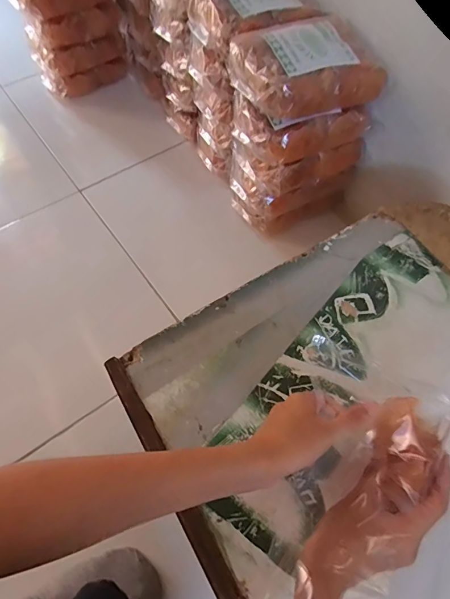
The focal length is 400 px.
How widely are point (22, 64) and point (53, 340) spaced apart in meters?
0.979

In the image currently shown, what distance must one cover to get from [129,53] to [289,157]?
23.04 inches

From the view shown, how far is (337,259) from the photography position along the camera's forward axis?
1.594 feet

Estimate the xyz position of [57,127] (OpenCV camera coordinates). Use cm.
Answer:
(-44.6, -46.0, 105.8)

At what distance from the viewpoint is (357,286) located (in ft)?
1.532

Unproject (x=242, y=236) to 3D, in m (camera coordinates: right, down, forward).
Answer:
(0.044, -0.156, 0.976)

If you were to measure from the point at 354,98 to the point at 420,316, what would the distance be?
0.992 feet

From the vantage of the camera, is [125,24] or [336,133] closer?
[336,133]

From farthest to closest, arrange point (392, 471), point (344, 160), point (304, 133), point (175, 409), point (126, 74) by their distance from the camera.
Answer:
point (126, 74) > point (344, 160) > point (304, 133) > point (175, 409) > point (392, 471)

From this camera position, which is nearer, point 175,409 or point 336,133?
point 175,409

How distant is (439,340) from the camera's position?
42.7 cm

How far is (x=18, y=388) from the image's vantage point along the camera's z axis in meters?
1.040

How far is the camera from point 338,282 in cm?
47.2

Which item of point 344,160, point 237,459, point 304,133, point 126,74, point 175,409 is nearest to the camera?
point 237,459

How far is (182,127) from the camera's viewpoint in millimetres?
825

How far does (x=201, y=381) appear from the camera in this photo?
42.5cm

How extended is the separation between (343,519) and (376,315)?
22.2cm

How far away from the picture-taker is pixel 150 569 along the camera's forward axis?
467 mm

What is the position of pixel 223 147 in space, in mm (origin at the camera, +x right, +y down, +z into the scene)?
(-4, -274, 711)

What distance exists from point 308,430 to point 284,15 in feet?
1.850

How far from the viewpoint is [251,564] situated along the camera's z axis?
0.347 m

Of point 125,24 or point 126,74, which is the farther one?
point 126,74

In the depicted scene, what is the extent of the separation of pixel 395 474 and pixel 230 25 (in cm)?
57.8
